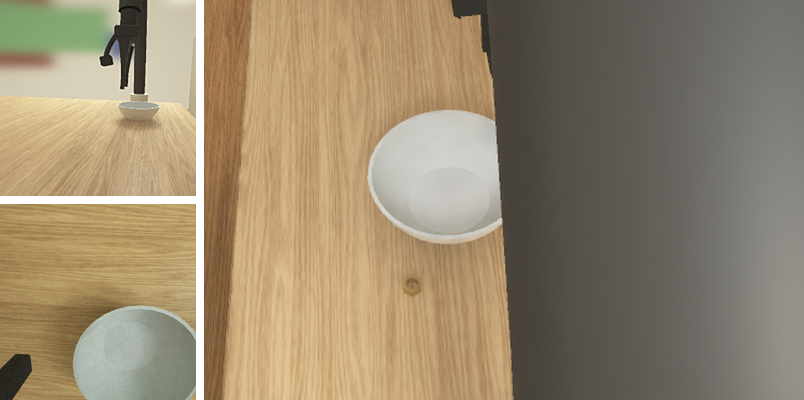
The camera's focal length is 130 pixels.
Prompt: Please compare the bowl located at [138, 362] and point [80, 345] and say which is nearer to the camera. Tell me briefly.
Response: I'd say point [80, 345].

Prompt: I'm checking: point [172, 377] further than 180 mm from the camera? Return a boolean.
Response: False

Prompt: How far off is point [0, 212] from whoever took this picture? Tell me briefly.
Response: Maybe 139 mm.

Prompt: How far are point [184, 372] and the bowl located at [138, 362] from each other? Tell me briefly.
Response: My estimate is 46 mm.

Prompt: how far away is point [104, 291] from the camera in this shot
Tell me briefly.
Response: It's about 149 mm away.

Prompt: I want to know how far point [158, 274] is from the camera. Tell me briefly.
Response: Point [158, 274] sits about 141 mm away.

